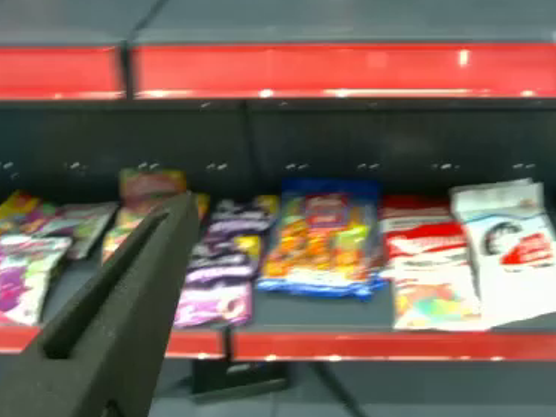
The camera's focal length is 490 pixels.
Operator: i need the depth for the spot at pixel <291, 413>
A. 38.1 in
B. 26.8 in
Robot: A
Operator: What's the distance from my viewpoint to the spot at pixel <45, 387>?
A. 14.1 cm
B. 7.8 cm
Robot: B
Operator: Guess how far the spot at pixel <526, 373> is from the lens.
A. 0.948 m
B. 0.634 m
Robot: A
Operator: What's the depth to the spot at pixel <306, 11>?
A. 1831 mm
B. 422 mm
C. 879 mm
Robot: B
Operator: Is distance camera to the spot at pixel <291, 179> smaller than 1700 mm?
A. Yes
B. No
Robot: A
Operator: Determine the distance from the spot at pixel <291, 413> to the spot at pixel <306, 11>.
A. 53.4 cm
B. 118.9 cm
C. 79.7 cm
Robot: C
